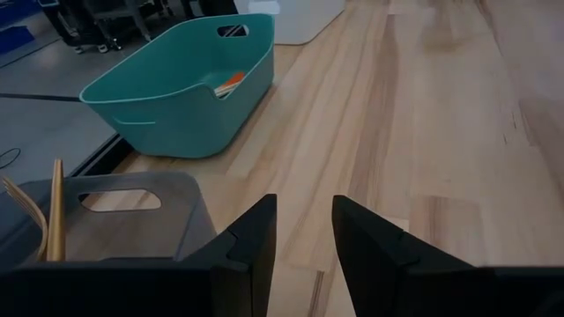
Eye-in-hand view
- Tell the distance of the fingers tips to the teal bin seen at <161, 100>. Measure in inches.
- roughly 6.8 inches
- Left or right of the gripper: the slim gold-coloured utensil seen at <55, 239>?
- left
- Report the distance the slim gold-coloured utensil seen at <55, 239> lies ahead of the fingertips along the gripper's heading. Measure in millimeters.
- roughly 25 millimeters
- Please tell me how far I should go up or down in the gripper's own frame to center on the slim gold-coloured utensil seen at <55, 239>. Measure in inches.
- down 1.2 inches
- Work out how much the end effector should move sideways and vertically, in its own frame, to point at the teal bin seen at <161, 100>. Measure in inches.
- left 4.3 inches and up 0.9 inches
